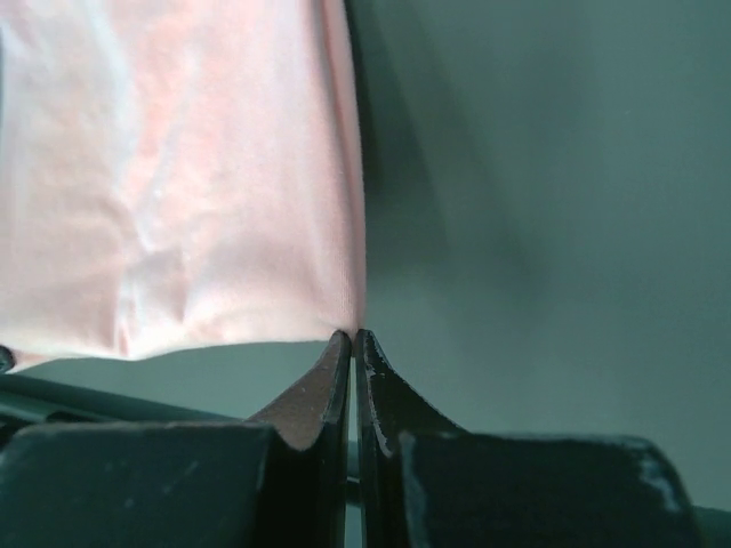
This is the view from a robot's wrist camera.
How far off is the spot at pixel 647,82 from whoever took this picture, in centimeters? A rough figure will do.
I'd estimate 14 cm.
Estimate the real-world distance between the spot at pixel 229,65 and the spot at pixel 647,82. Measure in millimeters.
My estimate is 153 mm.
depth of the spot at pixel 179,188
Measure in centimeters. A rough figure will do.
The camera is 21 cm from the spot at pixel 179,188.
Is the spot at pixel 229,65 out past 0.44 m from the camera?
no
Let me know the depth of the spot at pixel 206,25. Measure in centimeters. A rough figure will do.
Depth: 19 cm.
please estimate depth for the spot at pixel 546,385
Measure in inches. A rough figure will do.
7 in, roughly.
